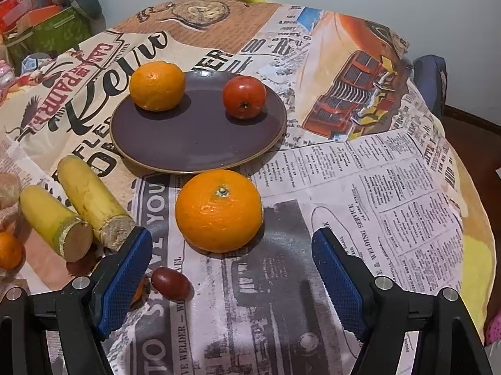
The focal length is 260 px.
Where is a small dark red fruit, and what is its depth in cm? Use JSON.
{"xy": [243, 95], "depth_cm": 25.6}
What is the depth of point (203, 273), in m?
0.171
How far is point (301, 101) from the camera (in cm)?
30.1
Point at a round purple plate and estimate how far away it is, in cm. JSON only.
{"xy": [195, 138], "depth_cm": 26.4}
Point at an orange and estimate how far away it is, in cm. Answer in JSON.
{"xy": [218, 211], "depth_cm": 16.5}
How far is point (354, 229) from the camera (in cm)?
19.0
